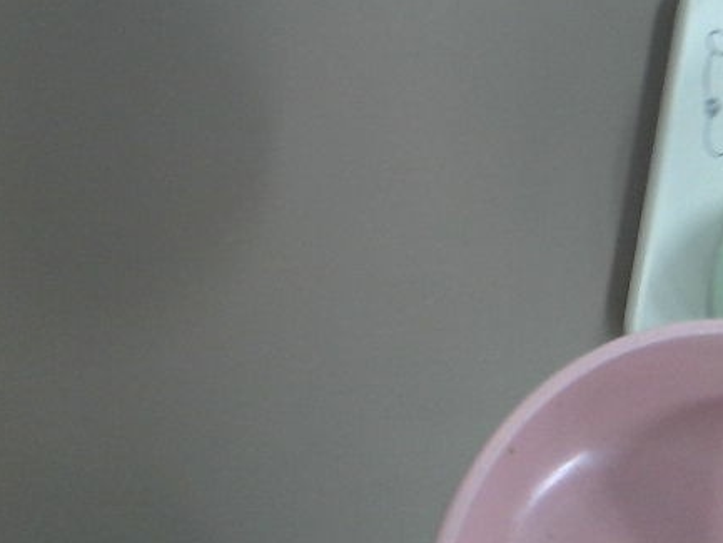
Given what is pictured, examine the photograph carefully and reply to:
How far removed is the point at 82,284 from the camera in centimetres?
29.1

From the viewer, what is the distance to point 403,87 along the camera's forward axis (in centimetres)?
33.3

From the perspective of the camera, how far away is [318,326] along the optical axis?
33.1 centimetres

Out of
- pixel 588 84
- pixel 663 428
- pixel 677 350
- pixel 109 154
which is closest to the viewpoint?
pixel 677 350

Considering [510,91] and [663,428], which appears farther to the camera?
[510,91]

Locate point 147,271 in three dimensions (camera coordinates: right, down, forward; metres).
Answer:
(-0.082, 0.000, 0.300)

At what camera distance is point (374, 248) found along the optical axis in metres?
0.337

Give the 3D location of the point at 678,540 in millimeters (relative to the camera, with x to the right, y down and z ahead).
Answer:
(85, 72, 210)

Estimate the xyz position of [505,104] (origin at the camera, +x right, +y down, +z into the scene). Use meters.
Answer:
(0.066, -0.077, 0.355)

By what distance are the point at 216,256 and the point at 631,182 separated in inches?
8.41

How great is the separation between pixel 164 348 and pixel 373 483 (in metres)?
0.114

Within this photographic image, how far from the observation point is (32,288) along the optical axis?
0.284 m

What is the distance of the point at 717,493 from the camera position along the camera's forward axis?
209 mm

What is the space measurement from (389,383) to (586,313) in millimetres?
111

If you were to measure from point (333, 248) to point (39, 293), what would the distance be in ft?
0.380

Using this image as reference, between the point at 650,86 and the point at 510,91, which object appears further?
the point at 650,86

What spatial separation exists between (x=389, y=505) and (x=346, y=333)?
0.275 feet

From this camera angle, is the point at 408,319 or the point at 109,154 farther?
the point at 408,319

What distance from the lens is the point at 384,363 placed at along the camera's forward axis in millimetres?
346

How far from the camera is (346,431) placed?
13.49 inches

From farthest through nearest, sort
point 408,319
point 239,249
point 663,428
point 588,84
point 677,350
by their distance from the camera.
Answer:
point 588,84 > point 408,319 > point 239,249 > point 663,428 > point 677,350

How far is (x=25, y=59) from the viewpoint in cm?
27.4

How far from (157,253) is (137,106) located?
0.185ft
